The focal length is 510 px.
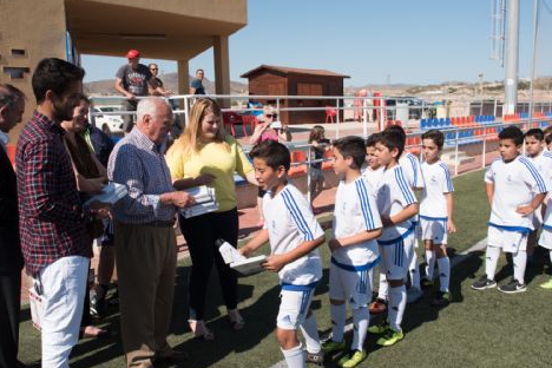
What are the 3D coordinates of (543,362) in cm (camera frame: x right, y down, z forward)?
(183, 123, 344)

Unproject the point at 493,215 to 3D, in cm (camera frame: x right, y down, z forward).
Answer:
(206, 30, 478)

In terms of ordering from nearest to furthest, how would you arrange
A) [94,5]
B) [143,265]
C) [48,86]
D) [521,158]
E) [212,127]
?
[48,86], [143,265], [212,127], [521,158], [94,5]

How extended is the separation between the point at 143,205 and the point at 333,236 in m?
1.22

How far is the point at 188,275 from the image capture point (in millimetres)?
5554

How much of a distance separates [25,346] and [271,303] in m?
2.07

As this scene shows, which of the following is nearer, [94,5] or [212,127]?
[212,127]

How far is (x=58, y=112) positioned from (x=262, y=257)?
1.34 metres

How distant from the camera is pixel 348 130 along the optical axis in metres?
20.4

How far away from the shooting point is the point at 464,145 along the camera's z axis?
1743 centimetres

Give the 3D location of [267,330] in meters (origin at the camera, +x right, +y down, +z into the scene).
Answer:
(-0.07, 1.20, 4.11)

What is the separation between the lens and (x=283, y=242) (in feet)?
9.87

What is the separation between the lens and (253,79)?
96.2 feet

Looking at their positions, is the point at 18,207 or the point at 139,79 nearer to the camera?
the point at 18,207

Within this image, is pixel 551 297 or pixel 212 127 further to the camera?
pixel 551 297

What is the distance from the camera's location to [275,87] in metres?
28.0

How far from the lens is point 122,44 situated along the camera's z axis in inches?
748

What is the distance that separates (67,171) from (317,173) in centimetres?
694

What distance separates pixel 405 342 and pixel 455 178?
9.65 m

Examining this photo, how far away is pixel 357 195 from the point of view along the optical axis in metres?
3.22

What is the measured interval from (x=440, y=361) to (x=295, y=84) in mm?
25442

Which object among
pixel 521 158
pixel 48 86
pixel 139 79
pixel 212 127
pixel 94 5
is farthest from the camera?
pixel 94 5

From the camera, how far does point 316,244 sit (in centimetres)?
287
